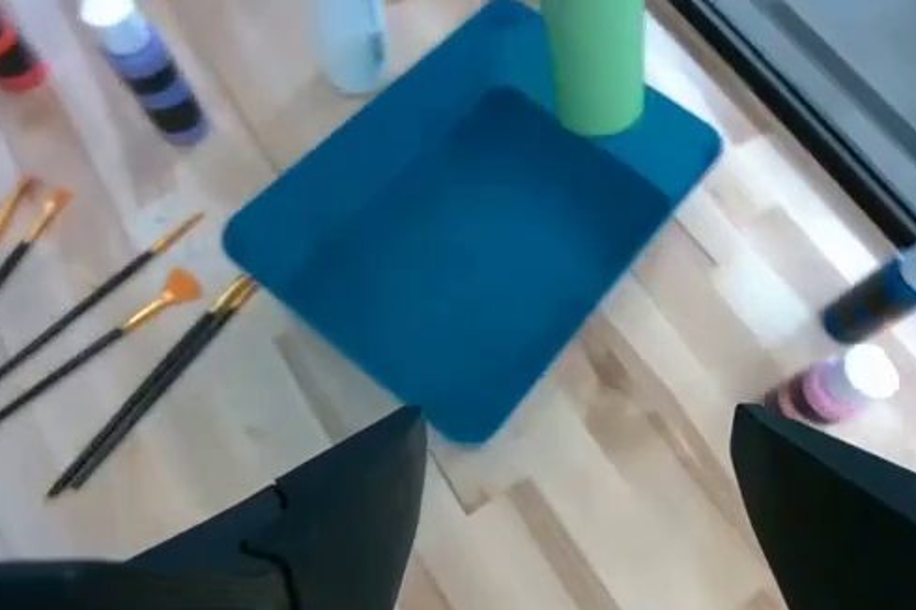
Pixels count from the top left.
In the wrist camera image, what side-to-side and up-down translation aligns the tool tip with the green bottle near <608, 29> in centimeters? 2.2 cm right, then 8.8 cm up
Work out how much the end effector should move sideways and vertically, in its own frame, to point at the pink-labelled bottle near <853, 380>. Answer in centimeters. 14.3 cm right, then 7.0 cm down
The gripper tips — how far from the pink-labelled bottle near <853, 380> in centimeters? 23.5 cm
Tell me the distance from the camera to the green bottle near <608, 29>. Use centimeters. 28.1 cm
